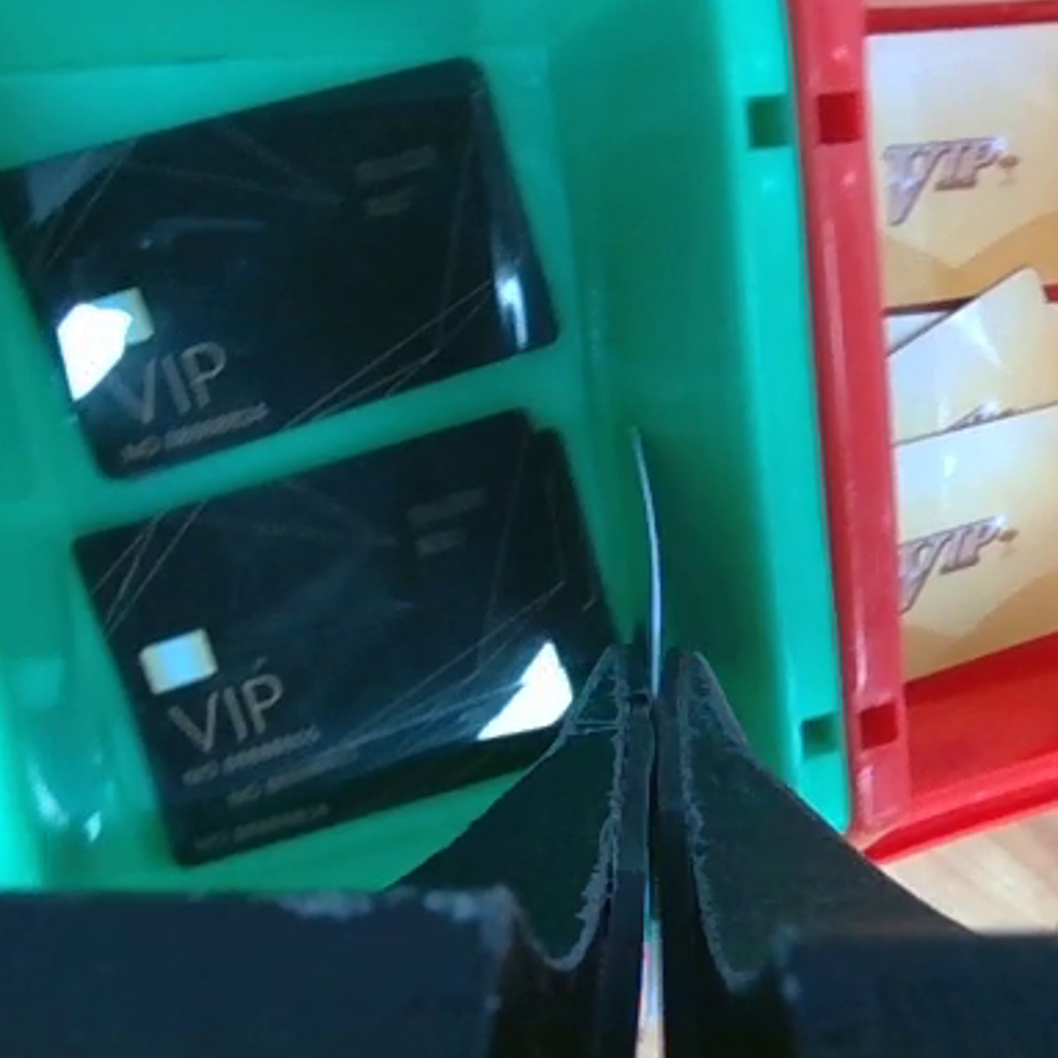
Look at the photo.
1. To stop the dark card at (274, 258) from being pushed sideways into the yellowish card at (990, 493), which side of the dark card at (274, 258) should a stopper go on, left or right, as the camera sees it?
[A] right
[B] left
A
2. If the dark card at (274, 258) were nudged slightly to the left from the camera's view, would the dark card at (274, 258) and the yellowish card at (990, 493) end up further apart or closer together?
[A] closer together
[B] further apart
B
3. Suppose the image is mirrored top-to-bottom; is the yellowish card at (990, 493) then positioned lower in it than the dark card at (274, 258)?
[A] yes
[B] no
B
